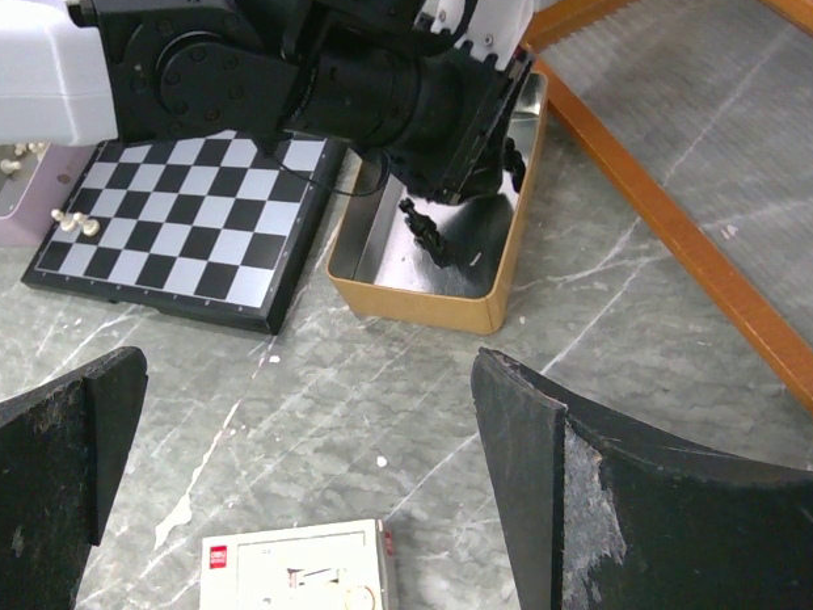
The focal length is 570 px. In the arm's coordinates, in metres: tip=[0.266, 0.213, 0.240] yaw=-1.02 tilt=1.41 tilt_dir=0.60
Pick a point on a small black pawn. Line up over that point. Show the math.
Small black pawn: at (424, 230)
Where the gripper would land: (443, 512)
Error right in the image: about 0.008 m (as if seen from straight overhead; perspective puts the point's pixel left of the landing spot)
Error up in the image: about 0.193 m
Image right, in the arm's axes = (cos(yaw), sin(yaw)) = (cos(-1.02), sin(-1.02)) = (0.523, -0.852)
Image up, in the arm's axes = (-sin(yaw), cos(yaw)) = (0.852, 0.523)
Move = error right * image right + error up * image up = 0.008 * (0.523, -0.852) + 0.193 * (0.852, 0.523) = (0.169, 0.094) m
New position = tip + move = (0.266, 0.213) + (0.169, 0.094) = (0.435, 0.307) m
Length of the move = sqrt(0.169^2 + 0.094^2) = 0.193 m
Lined up before the move (within 0.02 m)? 0.193 >= 0.02, so no
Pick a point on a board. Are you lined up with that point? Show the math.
Board: at (209, 217)
Where the gripper would land: (443, 512)
Error right in the image: about -0.174 m
Error up in the image: about 0.248 m
Image right, in the arm's axes = (cos(yaw), sin(yaw)) = (cos(-1.02), sin(-1.02)) = (0.523, -0.852)
Image up, in the arm's axes = (-sin(yaw), cos(yaw)) = (0.852, 0.523)
Move = error right * image right + error up * image up = -0.174 * (0.523, -0.852) + 0.248 * (0.852, 0.523) = (0.120, 0.278) m
New position = tip + move = (0.266, 0.213) + (0.120, 0.278) = (0.386, 0.491) m
Length of the move = sqrt(0.120^2 + 0.278^2) = 0.303 m
Lined up (within 0.02 m)? 0.303 >= 0.02, so no
